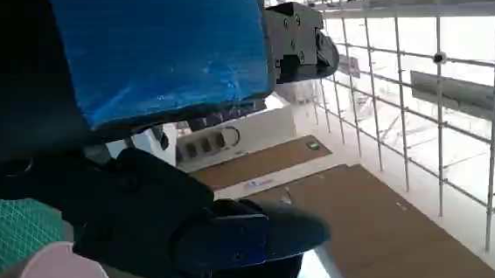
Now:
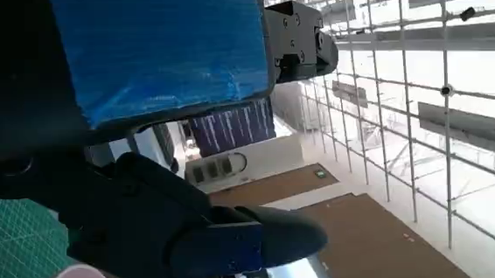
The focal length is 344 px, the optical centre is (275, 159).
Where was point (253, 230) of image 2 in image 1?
moved
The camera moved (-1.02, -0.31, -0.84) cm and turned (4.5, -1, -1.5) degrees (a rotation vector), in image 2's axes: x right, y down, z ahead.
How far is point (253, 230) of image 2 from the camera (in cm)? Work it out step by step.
In image 1: it moved, so can't triangulate
Depth ≈ 8.9 cm
